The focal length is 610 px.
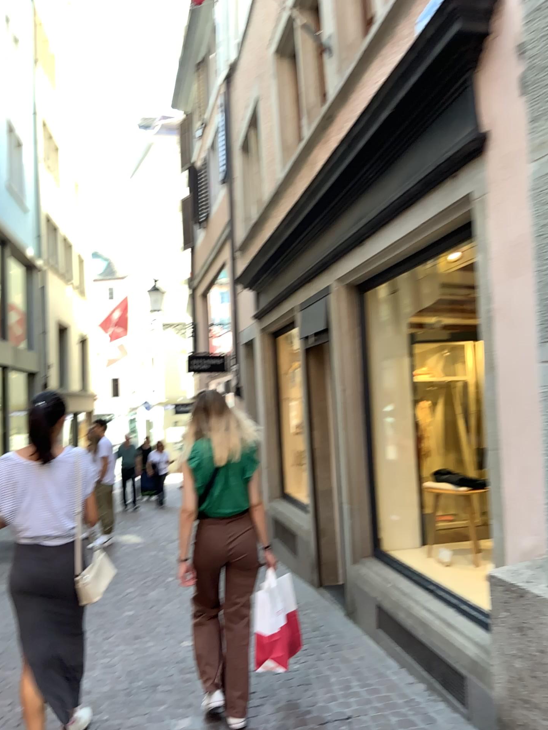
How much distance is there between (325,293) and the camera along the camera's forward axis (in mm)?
4759

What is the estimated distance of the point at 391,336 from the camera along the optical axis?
15.1ft

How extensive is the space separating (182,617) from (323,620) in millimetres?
1118

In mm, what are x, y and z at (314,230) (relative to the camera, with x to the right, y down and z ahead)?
(320, -1066, 4855)

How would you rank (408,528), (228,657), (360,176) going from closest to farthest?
1. (228,657)
2. (360,176)
3. (408,528)

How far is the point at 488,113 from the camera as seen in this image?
2550 mm

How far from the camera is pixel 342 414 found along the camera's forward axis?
4.55m

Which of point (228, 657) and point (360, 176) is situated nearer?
point (228, 657)

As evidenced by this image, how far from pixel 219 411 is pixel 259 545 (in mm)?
717

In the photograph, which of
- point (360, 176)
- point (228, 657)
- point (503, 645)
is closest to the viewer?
point (503, 645)

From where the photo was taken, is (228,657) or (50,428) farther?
(228,657)

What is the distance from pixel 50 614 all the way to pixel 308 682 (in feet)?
4.94

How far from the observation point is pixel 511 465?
2.42 m

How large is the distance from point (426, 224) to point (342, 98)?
170 centimetres

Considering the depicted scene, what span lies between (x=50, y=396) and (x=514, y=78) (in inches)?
93.4

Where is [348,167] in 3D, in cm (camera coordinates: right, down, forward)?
(49, -130, 402)

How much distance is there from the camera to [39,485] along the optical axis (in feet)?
9.02

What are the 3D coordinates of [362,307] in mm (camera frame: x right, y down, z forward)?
(665, -427, 4575)

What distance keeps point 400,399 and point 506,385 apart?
210cm

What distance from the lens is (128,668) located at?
384cm

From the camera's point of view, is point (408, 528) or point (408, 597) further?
point (408, 528)

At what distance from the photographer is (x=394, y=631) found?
3803 millimetres

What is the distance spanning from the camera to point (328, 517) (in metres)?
4.85
